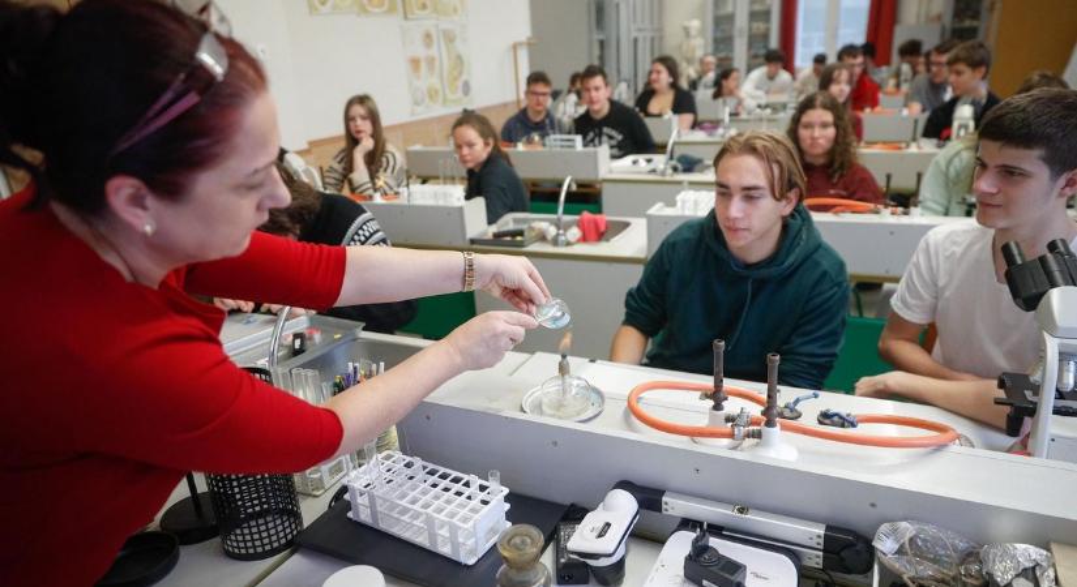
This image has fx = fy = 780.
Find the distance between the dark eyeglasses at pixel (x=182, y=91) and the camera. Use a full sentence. The distance from the camera to the dark eyeglasses at pixel (x=182, y=91) is 70.6 cm.
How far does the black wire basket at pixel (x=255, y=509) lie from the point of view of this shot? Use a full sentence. The black wire basket at pixel (x=255, y=509) has a depth from the camera of 106.7 cm.
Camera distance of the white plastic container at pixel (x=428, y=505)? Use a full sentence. The image puts the white plastic container at pixel (x=428, y=505) at a depth of 103.4 cm.
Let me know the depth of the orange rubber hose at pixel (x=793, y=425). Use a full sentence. Along the camera's viewing axis, the orange rubber hose at pixel (x=793, y=425) is 105.6 cm out.
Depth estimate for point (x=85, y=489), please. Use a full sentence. Measured from the camera, point (x=85, y=489) is 79.5 cm away.
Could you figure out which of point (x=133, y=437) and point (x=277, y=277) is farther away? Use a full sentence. Of point (x=133, y=437) and point (x=277, y=277), the more remote from the camera is point (x=277, y=277).
